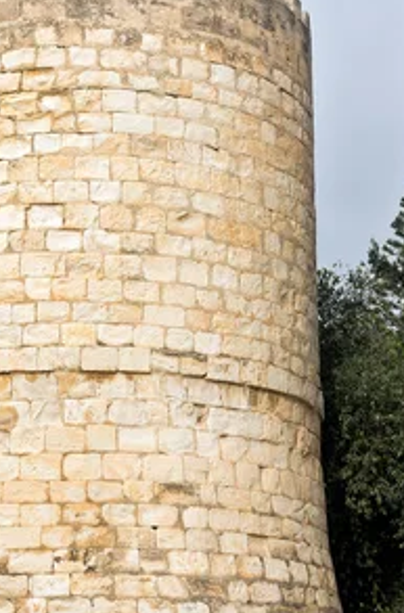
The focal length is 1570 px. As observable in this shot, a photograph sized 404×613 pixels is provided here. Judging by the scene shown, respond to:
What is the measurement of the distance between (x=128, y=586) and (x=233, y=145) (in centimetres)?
369

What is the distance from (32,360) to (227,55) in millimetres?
3088

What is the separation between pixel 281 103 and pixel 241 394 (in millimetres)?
2640

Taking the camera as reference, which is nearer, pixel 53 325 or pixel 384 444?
pixel 53 325

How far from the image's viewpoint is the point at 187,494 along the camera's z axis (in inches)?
465

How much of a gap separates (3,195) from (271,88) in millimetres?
2582

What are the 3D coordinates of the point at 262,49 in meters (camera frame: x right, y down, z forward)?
(0.51, -2.17, 13.23)

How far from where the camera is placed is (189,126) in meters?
12.5

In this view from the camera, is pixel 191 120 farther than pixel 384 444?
No

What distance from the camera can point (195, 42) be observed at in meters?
12.7

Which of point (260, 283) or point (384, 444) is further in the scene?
point (384, 444)

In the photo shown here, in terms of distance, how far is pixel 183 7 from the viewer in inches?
502

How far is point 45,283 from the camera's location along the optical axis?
11.9 meters

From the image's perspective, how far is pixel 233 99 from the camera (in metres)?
12.8

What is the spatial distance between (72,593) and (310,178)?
14.8 feet

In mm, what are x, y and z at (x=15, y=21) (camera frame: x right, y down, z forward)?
(-1488, -2275, 12484)

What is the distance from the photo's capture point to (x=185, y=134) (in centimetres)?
1246

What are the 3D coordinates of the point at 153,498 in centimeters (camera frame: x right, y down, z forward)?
(-36, 143, 1168)

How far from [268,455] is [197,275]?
5.08ft

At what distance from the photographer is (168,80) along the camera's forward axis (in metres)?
12.5

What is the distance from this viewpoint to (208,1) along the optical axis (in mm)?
12907
